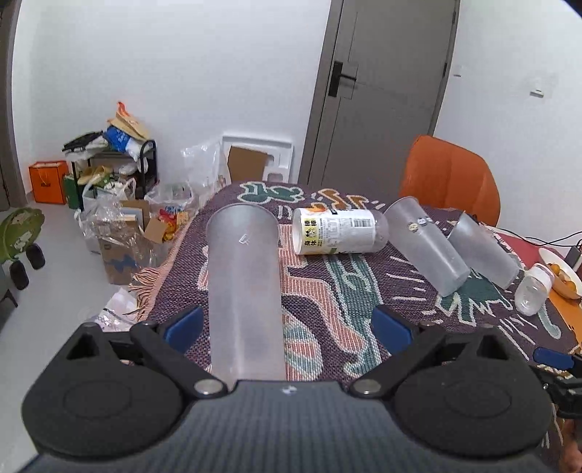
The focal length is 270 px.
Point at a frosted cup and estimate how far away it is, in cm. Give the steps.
Pixel: (246, 291)
Edge pixels: (208, 296), (280, 292)
Size in pixels = √((280 − 208)² + (296 − 292)²) = 72 px
Physical size ≈ 6.3 cm
Distance = focal length × physical size / size in pixels = 270 × 6.3 / 72 = 23.6 cm
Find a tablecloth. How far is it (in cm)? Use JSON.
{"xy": [327, 291], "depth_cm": 30.9}
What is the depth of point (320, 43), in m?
1.278
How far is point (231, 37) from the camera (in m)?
1.225
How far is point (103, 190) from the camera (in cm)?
126.5
